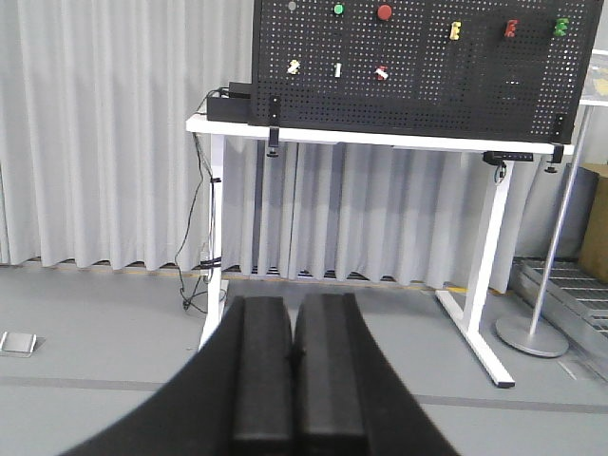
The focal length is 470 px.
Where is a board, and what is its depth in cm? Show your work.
Pixel: (418, 66)
Opposite edges: (252, 53), (586, 72)
Apparent span = sqrt((586 - 252)**2 + (72 - 53)**2) = 335 px
Physical span ~ 97.8 cm
Depth = focal length * physical span / apparent span = 470 * 97.8 / 335 = 137.2 cm
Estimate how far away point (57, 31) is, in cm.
193.9
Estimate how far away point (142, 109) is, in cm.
203.0
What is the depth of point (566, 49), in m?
1.364
